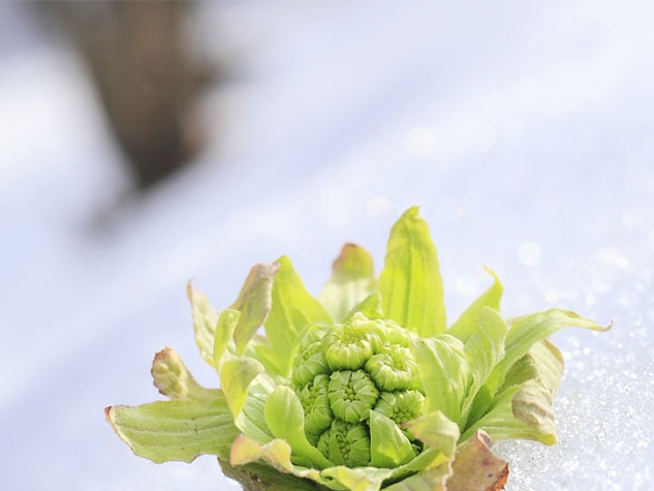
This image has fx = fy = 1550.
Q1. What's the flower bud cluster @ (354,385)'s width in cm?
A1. My estimate is 2.2 centimeters.

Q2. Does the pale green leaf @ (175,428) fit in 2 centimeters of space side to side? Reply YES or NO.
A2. YES

